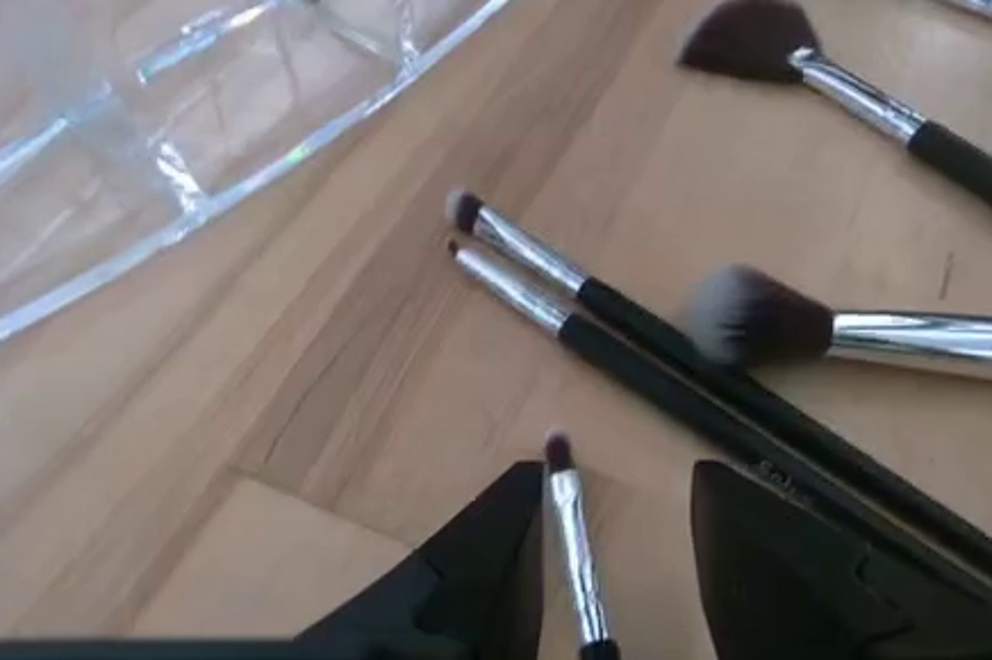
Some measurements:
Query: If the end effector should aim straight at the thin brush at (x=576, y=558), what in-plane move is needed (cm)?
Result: Left by 0.6 cm; down by 1.7 cm.
